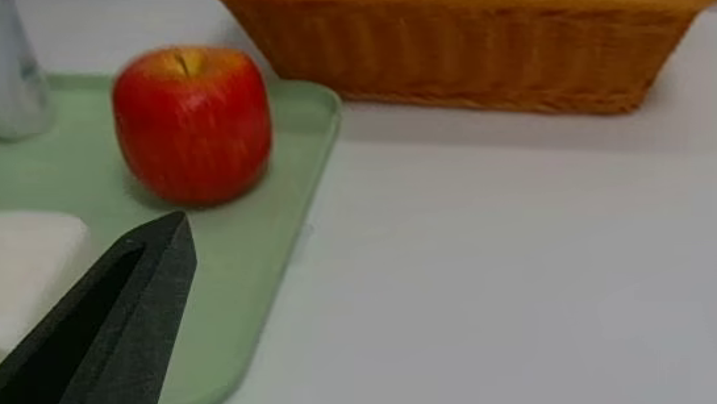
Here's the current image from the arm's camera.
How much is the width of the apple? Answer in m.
0.072 m.
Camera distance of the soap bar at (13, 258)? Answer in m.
0.363 m.
